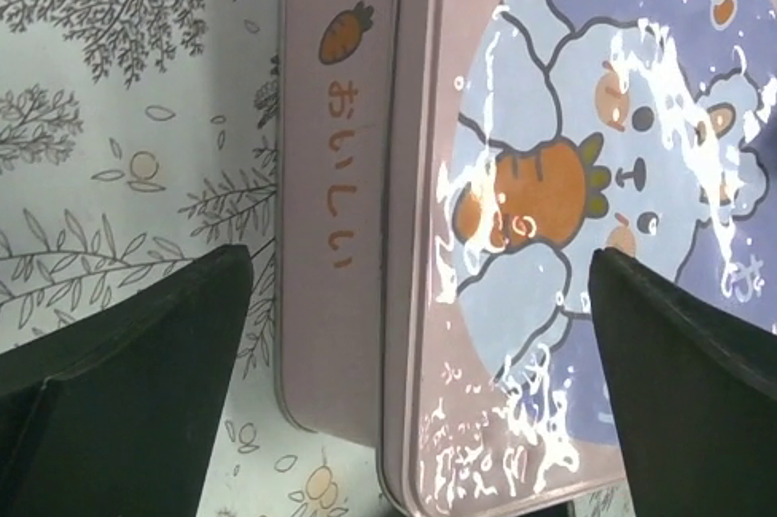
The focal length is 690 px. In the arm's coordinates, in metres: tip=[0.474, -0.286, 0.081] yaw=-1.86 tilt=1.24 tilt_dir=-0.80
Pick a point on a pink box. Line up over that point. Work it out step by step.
Pink box: at (559, 38)
Where the gripper would land: (219, 251)
Gap right in the picture ~ 0.048 m
Gap up in the picture ~ 0.058 m
Picture right, in the arm's axes = (cos(yaw), sin(yaw)) = (cos(-1.86), sin(-1.86)) = (-0.285, -0.958)
Picture up, in the arm's axes = (-sin(yaw), cos(yaw)) = (0.958, -0.285)
Move = gap right * picture right + gap up * picture up = 0.048 * (-0.285, -0.958) + 0.058 * (0.958, -0.285) = (0.042, -0.063) m
Goal = tip + move = (0.474, -0.286) + (0.042, -0.063) = (0.516, -0.349) m
Distance to move = sqrt(0.042**2 + (-0.063)**2) = 0.076 m
Already lined up (within 0.02 m)? 0.076 >= 0.02, so no
